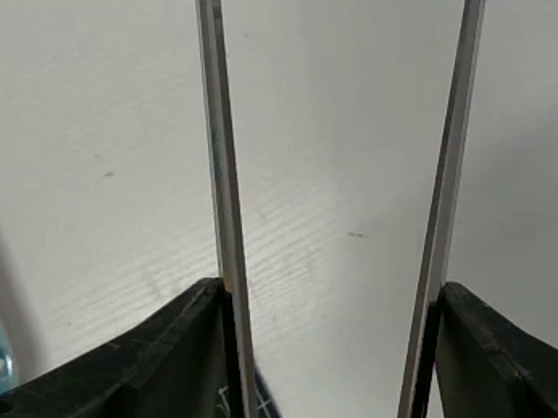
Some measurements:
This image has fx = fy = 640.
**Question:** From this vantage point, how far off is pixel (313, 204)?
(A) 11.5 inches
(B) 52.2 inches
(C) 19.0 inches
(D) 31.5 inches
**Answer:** A

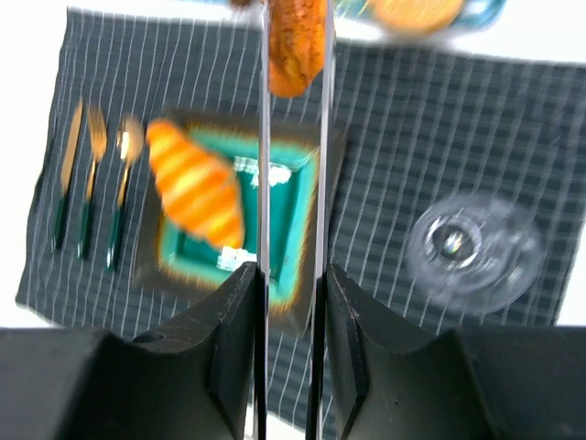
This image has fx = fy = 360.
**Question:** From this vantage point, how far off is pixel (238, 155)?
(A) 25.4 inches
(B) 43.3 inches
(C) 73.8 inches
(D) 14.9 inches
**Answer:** D

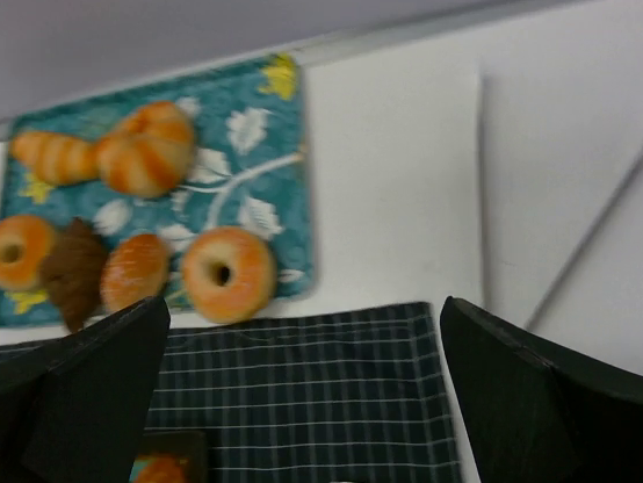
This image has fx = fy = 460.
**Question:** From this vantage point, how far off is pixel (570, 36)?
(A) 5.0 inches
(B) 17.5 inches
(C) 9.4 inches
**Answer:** B

